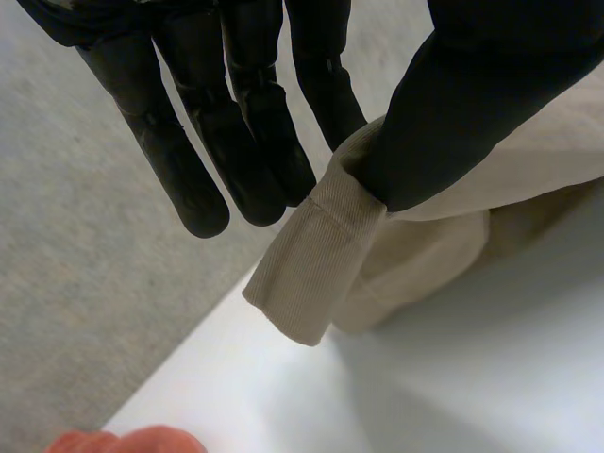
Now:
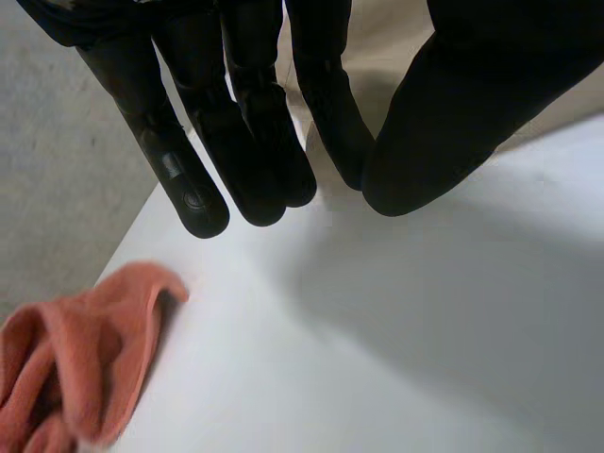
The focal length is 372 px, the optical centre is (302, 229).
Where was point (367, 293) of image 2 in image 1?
out of view
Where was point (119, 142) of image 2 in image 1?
[173, 287]
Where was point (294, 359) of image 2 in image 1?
out of view
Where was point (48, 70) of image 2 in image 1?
[136, 222]
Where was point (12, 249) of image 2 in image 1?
[48, 373]
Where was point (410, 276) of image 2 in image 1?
out of view
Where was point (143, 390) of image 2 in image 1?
out of view
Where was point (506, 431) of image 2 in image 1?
out of view
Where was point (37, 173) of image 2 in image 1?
[96, 304]
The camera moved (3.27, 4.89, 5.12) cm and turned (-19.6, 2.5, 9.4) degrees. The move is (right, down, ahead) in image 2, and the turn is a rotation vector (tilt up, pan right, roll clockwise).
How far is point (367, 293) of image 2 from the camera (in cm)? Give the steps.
Match in image 1: out of view, so can't triangulate
Depth ≈ 15.6 cm
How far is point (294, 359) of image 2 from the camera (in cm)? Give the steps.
Match in image 1: out of view, so can't triangulate
Depth ≈ 16.9 cm
